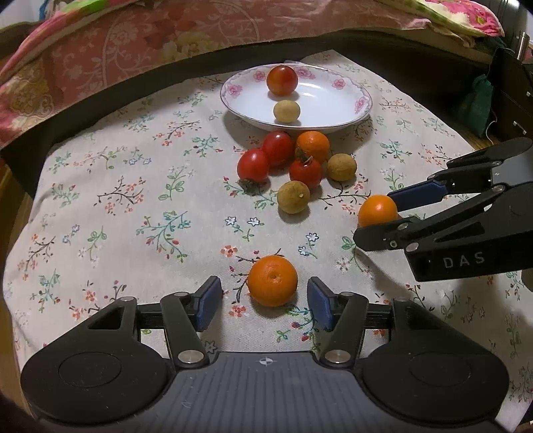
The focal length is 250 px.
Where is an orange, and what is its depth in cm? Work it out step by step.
Location: (272, 280)
Edges: (272, 255), (272, 307)
Size in the image = 307 − 255 = 52 px
Physical size ≈ 3.2 cm
Depth = focal length × physical size ÷ size in the image = 250 × 3.2 ÷ 52 = 15.4 cm
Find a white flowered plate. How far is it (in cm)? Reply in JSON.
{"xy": [346, 99], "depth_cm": 28.6}
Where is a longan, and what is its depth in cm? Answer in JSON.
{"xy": [286, 111], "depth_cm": 24.9}
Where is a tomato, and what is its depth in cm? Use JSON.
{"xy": [281, 79], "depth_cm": 27.9}
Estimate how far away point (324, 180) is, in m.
0.225
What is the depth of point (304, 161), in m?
0.197
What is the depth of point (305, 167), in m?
0.199
